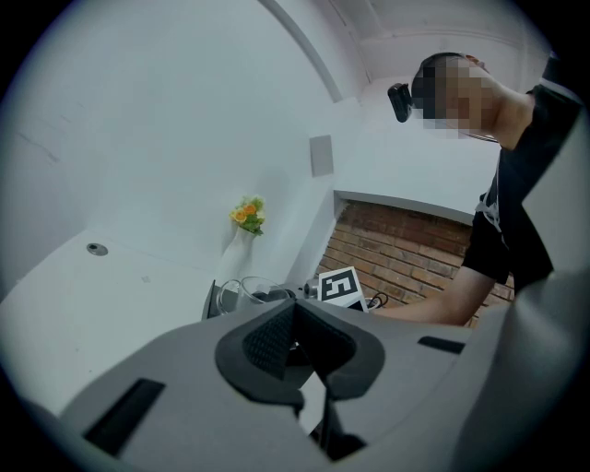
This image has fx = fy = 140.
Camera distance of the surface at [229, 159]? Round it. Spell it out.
Forty-seven centimetres
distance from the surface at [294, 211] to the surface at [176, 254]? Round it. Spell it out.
Sixty centimetres
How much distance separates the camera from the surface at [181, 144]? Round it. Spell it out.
Thirty-four centimetres
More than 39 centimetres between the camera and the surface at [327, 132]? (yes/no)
Yes
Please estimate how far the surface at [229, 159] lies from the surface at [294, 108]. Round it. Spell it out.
Forty-eight centimetres
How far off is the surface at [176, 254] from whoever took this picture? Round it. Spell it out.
Forty-two centimetres
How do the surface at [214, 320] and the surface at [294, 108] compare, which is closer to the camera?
The surface at [214, 320]
